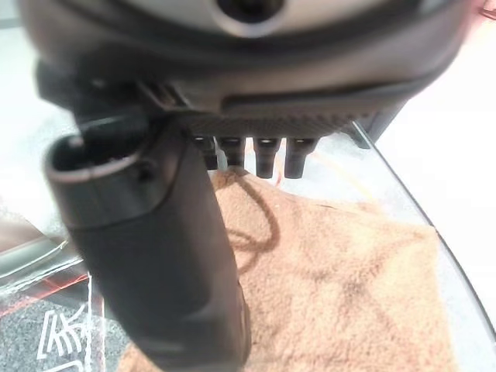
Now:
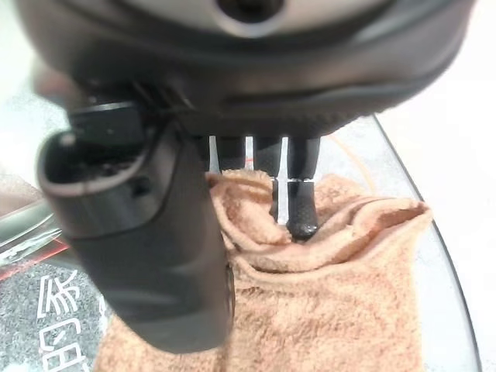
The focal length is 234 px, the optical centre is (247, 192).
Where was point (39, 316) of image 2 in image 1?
[39, 357]
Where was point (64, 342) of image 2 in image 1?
out of view
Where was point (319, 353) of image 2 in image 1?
out of view
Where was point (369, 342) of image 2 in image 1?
out of view
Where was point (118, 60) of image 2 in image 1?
on the gripper
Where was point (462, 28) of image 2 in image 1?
on the gripper
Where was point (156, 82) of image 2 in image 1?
on the gripper
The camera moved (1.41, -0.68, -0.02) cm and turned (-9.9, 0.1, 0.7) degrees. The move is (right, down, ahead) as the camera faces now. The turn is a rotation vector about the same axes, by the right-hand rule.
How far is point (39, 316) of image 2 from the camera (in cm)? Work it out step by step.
In image 1: (39, 357)
Lens distortion: small
Without the rotation = (39, 357) rotated by (9.9, -0.1, -0.7) degrees = (60, 305)
Parallax in x = 60 − 39 = 21 px
Pixels from centre = 60 − 247 = -187 px
Depth = (focal length × move right − pixels from centre × move ahead) / parallax = (234 × 1.41 − (-187) × (-0.02)) / 21 = (329.94 − 3.74) / 21 = 326.2 / 21 = 15.5 cm
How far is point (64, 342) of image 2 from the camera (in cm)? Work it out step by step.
In image 1: out of view, so can't triangulate
Depth by eye ≈ 15.3 cm
